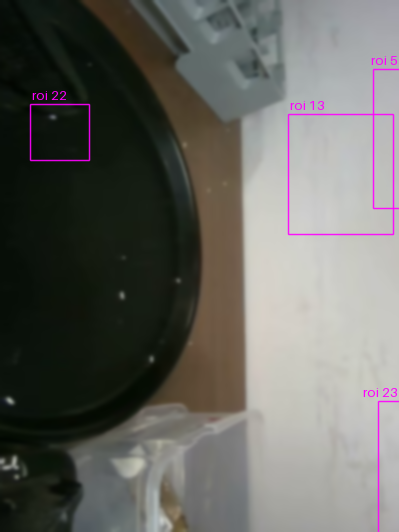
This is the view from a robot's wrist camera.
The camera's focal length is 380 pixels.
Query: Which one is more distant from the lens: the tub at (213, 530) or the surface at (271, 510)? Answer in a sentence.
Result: My answer is the surface at (271, 510).
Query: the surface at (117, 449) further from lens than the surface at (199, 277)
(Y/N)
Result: N
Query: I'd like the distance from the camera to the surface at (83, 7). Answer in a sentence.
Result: The camera is 35 cm from the surface at (83, 7).
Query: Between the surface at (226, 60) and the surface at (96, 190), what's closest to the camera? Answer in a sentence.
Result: The surface at (96, 190) is nearer.
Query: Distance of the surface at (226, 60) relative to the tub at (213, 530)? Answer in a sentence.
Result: It's about 57 cm.
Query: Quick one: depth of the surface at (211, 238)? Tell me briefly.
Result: 55 cm, roughly.
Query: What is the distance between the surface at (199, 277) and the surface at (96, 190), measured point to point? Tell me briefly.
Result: Roughly 17 cm.
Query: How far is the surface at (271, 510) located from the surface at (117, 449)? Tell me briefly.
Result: Straight line: 41 cm.
